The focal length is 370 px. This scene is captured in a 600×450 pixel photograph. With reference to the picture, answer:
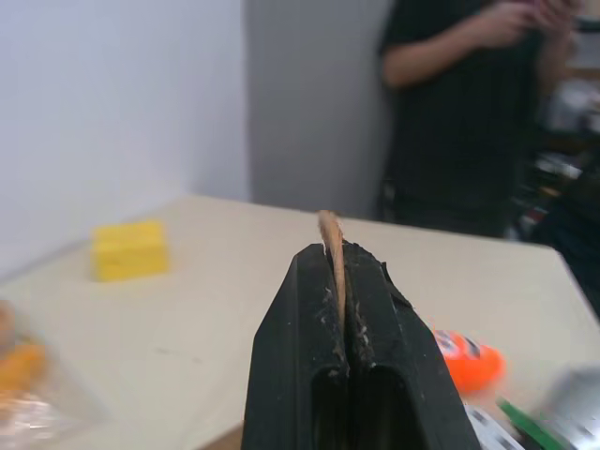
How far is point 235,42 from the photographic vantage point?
0.90 metres

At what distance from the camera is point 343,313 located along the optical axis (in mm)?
68

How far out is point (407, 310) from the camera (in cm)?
6.9

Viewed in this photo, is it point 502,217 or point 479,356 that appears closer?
point 479,356

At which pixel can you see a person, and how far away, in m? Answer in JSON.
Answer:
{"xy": [469, 104], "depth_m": 0.855}

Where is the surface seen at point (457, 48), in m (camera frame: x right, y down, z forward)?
(0.355, -0.402, 0.824)

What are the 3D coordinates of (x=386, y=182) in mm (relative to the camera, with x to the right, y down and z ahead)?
(236, -119, 1001)

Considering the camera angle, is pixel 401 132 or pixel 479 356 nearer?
pixel 479 356

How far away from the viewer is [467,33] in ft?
2.67

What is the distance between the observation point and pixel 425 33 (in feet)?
2.78

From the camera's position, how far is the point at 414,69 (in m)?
0.86

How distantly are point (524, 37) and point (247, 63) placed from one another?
65.6 cm

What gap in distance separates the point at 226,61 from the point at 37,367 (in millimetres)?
751

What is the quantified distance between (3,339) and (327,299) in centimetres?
43.6

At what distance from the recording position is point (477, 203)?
90.7 centimetres

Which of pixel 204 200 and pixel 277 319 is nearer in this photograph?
pixel 277 319

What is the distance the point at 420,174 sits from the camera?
923 millimetres
